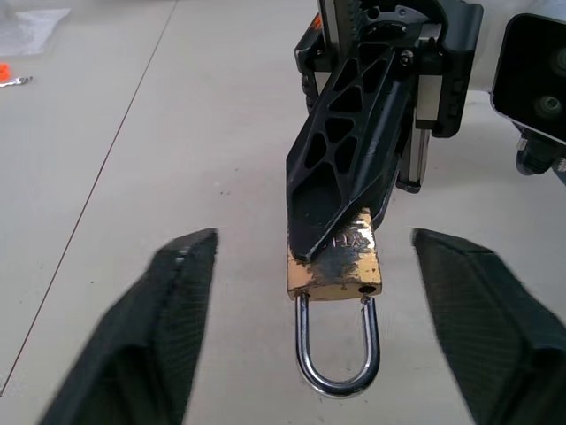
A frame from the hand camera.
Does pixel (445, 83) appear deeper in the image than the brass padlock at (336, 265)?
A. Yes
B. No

A.

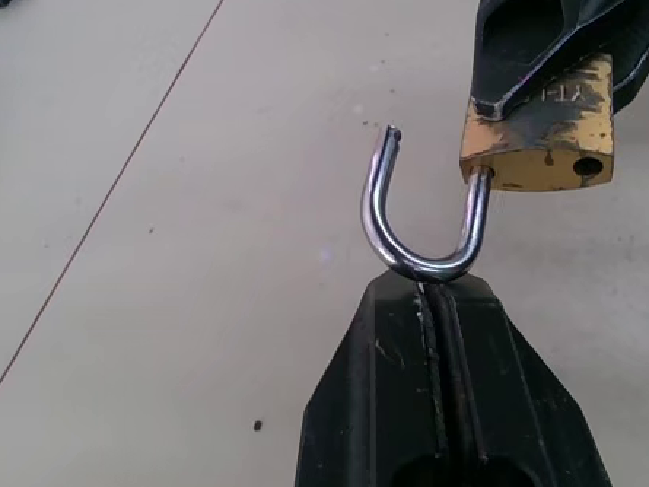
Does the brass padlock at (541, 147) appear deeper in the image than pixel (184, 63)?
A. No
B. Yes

A.

